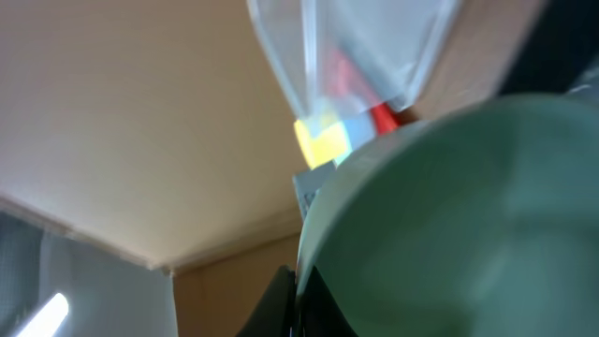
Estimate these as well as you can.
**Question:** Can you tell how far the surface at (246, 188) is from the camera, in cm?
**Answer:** That's 98.1 cm.

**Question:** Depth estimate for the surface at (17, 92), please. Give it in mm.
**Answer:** 528 mm.

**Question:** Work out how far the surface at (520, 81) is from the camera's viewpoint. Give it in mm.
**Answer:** It's about 174 mm away.

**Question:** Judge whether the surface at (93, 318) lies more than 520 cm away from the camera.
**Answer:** no

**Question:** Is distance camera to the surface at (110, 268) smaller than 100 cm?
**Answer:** no

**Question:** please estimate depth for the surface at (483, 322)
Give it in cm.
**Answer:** The camera is 12.5 cm from the surface at (483, 322).

